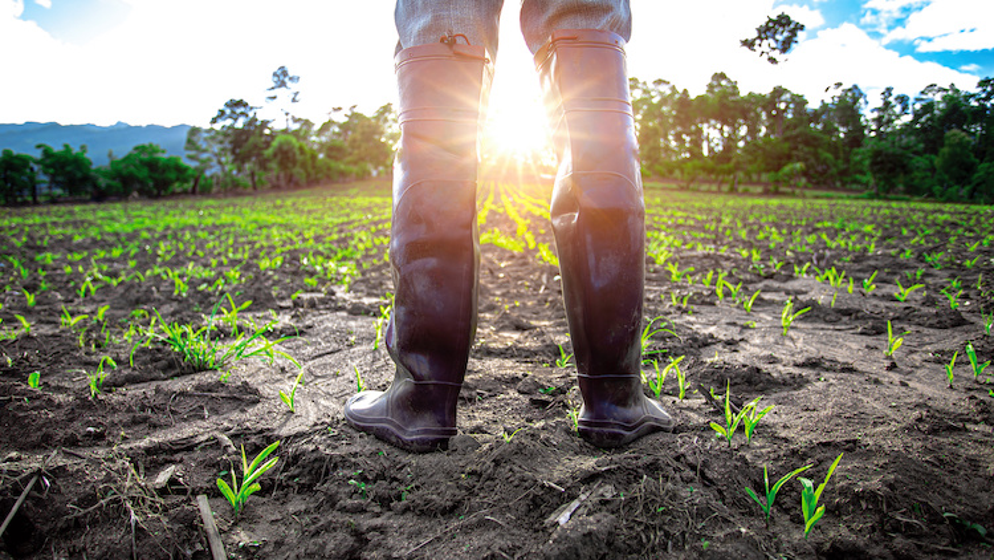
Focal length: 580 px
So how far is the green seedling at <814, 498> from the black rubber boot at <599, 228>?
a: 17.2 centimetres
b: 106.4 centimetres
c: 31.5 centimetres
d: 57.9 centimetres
c
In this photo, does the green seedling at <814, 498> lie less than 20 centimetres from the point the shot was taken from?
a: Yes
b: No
b
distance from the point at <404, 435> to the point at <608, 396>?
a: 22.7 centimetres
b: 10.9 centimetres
a
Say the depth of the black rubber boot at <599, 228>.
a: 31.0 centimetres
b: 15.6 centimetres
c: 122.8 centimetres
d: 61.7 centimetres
d
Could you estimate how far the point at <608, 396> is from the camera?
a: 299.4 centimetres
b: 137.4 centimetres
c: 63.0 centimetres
c
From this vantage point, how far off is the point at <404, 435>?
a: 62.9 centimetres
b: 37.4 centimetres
a
